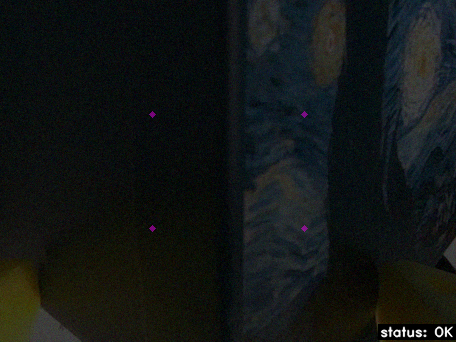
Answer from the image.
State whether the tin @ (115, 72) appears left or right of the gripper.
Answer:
Left
